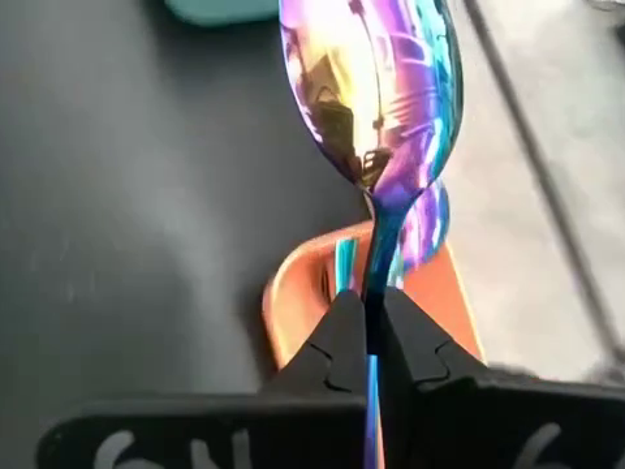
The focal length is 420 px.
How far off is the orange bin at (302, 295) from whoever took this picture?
35 cm
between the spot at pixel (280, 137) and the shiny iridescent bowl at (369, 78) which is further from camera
The spot at pixel (280, 137)
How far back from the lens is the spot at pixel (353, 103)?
9 cm
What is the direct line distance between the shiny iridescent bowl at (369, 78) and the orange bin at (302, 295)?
27 cm
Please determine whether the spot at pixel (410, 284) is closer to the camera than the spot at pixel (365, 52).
No
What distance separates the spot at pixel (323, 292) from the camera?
36 cm
